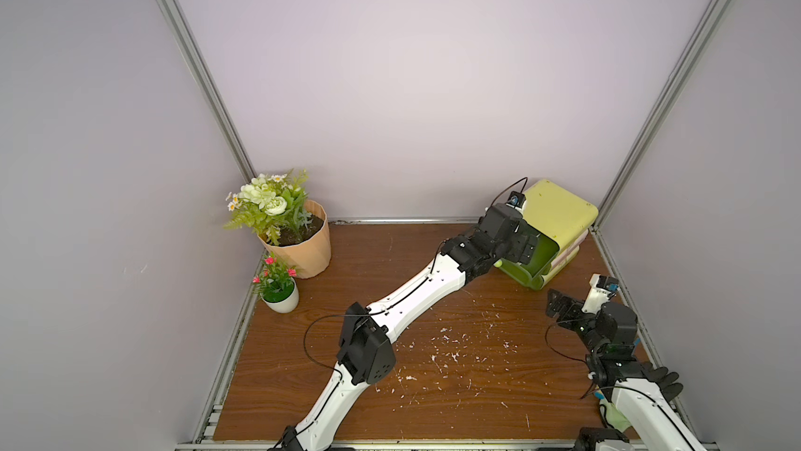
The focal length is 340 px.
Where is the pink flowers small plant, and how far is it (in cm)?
(275, 283), 95.4 cm
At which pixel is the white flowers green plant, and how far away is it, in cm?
(275, 206), 84.4 cm
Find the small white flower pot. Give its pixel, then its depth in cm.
(287, 304), 94.9 cm
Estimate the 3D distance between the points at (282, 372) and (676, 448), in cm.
82.8
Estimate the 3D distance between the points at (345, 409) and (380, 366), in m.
0.143
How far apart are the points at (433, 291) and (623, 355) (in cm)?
38.2
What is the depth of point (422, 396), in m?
0.849
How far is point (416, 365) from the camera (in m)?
0.897
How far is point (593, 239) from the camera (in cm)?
120.3
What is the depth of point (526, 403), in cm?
83.5
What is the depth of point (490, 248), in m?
0.642
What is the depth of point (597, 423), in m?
0.808
